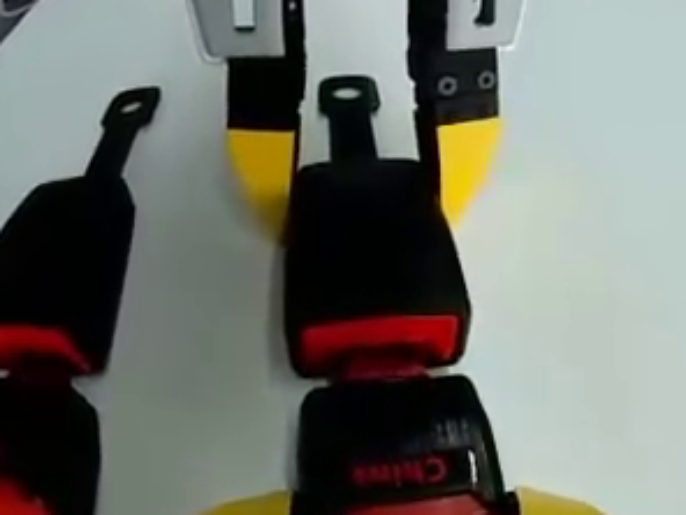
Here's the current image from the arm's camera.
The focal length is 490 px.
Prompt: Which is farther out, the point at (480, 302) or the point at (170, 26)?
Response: point at (170, 26)

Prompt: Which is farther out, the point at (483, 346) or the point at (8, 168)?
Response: point at (8, 168)

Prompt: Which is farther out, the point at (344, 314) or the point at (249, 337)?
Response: point at (249, 337)

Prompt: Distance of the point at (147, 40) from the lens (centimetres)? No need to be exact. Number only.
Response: 28

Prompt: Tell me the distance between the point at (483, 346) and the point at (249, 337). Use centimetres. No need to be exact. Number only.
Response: 8

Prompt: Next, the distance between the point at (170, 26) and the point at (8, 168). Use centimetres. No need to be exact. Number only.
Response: 14

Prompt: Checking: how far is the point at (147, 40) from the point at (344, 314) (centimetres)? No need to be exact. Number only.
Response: 25

